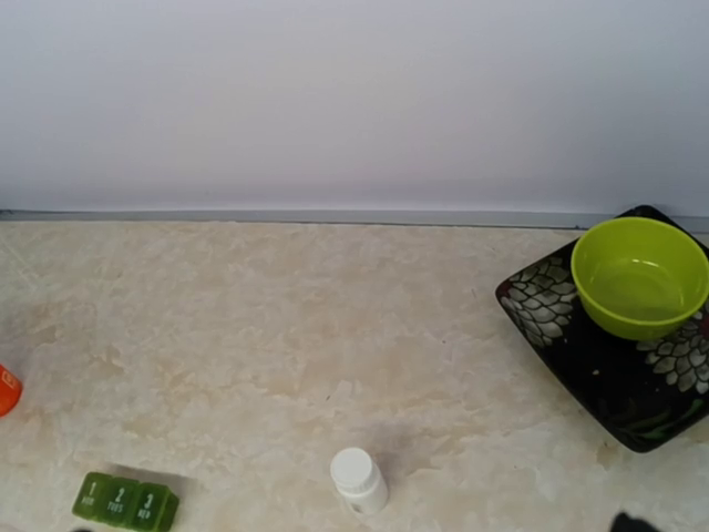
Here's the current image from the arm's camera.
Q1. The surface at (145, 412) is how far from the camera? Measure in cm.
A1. 50.8

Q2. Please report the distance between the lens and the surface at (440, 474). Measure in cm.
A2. 41.0

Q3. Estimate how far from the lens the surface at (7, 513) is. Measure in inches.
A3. 18.1

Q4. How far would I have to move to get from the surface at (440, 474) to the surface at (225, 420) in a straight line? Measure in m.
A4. 0.194

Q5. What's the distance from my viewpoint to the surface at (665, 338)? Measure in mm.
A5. 428

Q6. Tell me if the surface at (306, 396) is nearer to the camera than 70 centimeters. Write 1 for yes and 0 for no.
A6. 1

